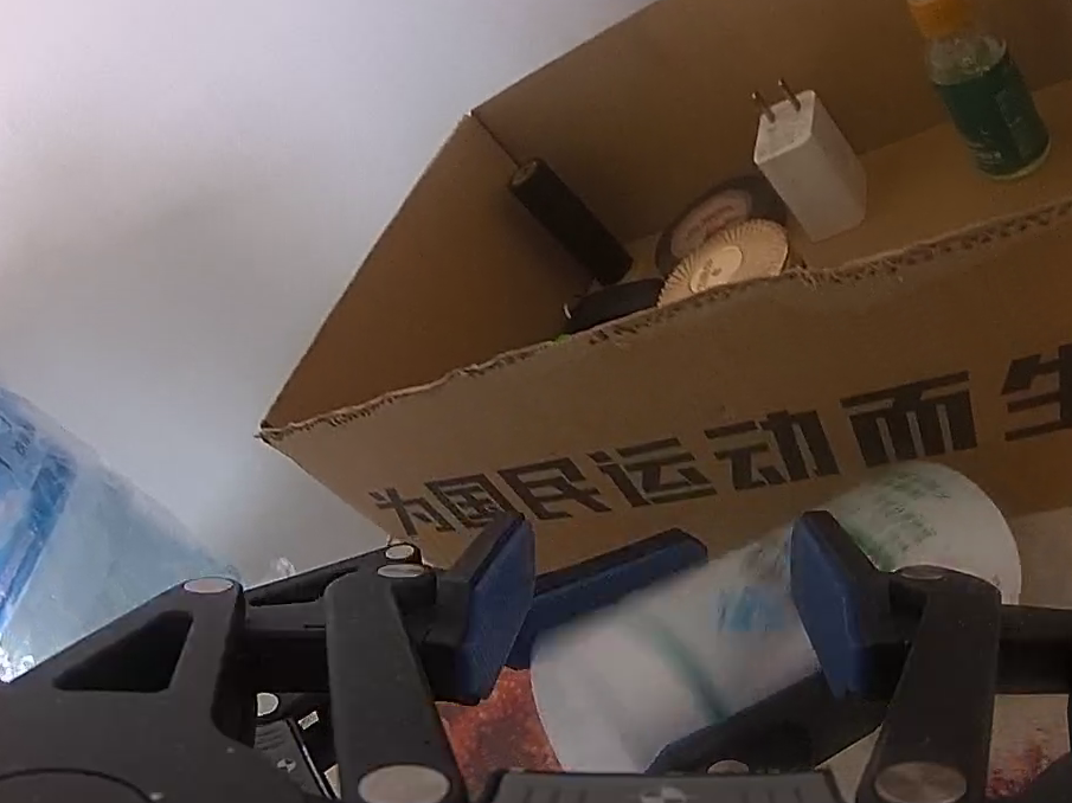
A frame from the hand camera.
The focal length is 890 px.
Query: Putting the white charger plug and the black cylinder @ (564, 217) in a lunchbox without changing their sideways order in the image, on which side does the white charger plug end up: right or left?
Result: right
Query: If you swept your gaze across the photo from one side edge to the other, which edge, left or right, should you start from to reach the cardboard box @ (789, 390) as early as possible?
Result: right
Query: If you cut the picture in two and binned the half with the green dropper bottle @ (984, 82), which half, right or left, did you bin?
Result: right
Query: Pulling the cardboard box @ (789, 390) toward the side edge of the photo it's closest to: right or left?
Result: right
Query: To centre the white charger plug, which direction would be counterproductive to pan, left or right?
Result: left
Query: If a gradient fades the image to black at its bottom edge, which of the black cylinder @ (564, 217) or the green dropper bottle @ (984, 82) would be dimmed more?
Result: the black cylinder
